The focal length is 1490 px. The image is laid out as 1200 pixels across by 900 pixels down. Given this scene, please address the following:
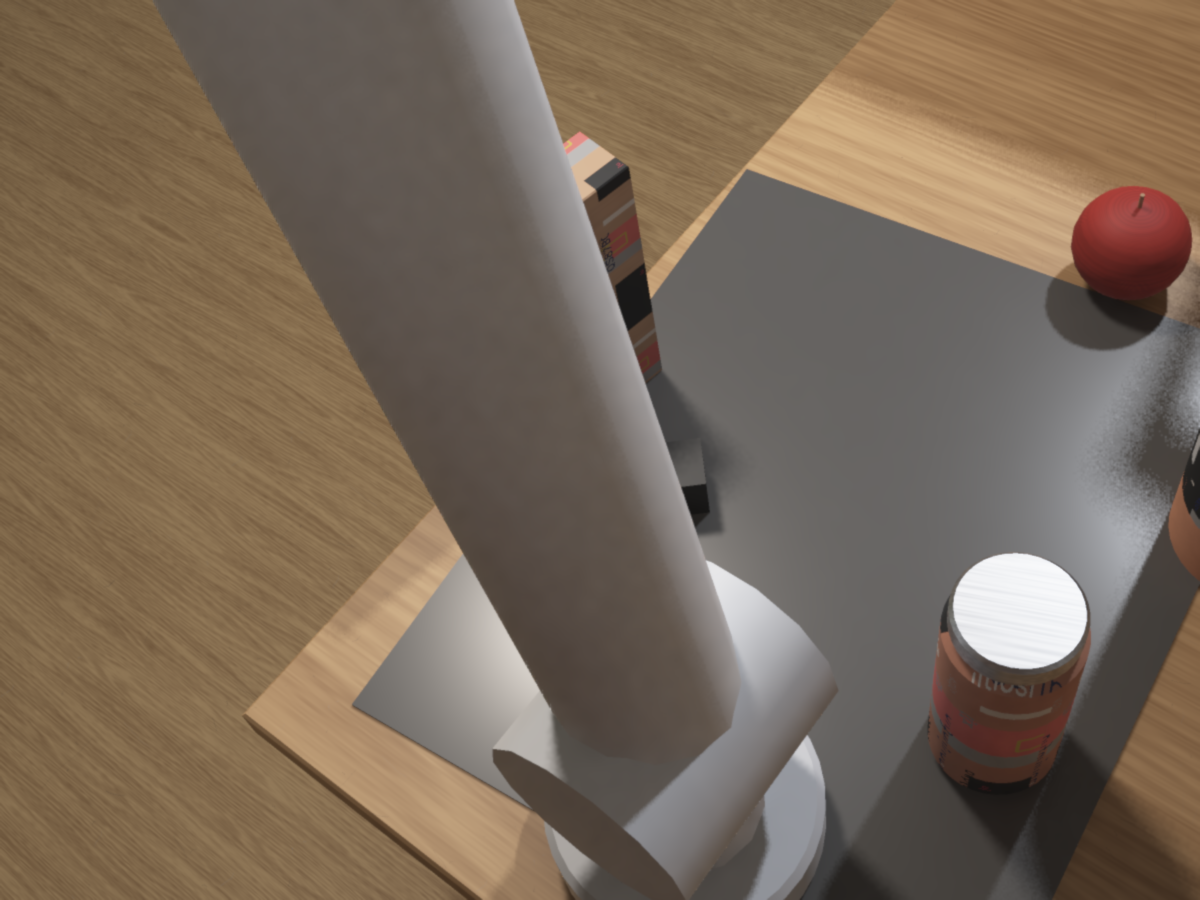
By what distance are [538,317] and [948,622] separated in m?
0.32

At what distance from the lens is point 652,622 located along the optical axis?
0.54 meters

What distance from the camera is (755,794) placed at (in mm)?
637

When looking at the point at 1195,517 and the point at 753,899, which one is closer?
the point at 753,899

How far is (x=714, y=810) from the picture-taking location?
2.022 ft

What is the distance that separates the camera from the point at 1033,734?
683 mm

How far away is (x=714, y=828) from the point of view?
619mm

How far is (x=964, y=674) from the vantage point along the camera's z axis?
2.153ft

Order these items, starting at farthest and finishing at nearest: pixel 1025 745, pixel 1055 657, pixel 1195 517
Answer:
pixel 1195 517
pixel 1025 745
pixel 1055 657

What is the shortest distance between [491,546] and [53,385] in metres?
1.65

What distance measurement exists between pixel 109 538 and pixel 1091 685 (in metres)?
1.37

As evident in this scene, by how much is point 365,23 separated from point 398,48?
0.01m

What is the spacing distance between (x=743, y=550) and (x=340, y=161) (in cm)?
52.2

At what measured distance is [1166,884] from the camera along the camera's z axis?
71.7cm

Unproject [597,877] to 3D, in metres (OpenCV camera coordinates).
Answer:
(-0.001, 0.207, 0.718)

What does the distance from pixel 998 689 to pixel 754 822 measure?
0.14 m

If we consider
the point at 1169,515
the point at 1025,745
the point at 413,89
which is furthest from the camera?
the point at 1169,515

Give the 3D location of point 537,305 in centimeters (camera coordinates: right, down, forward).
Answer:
(-1.7, -4.0, 41.6)

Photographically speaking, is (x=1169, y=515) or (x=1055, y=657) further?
(x=1169, y=515)

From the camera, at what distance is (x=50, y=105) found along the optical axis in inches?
90.73

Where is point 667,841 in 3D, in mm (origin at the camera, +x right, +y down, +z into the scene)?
(27, 159, 604)

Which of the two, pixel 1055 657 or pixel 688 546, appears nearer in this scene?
pixel 688 546

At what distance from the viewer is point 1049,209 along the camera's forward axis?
0.96 m
